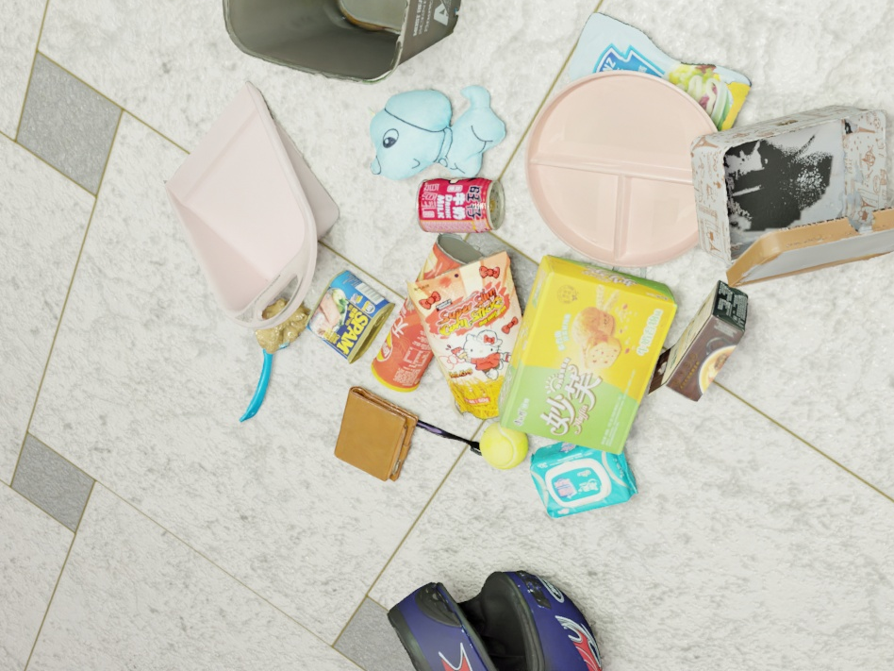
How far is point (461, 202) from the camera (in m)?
1.013
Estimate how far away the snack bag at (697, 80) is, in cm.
94.1
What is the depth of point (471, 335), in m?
1.042
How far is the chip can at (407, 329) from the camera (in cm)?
111.8
